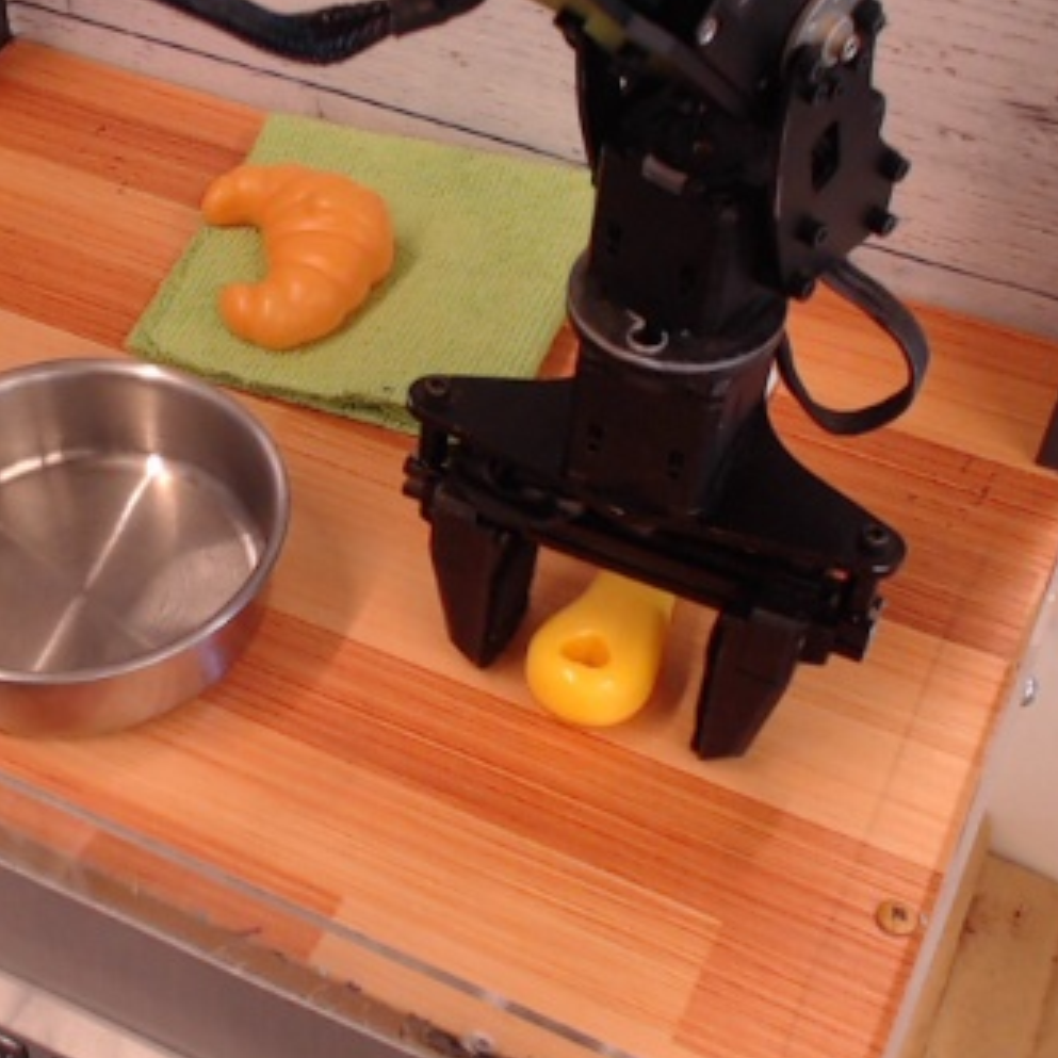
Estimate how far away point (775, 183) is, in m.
0.312
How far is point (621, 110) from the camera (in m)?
0.346
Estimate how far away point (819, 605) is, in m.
0.386
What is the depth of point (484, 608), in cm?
42.0
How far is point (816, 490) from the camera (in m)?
0.383
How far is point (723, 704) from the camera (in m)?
0.402
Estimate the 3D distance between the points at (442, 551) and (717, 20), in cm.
16.1
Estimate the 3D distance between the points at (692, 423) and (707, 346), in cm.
2.1
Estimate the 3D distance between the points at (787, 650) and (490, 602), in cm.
6.6
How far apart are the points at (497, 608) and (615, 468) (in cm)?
6.0
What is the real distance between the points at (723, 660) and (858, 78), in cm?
13.1
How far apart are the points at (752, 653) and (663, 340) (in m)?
0.076
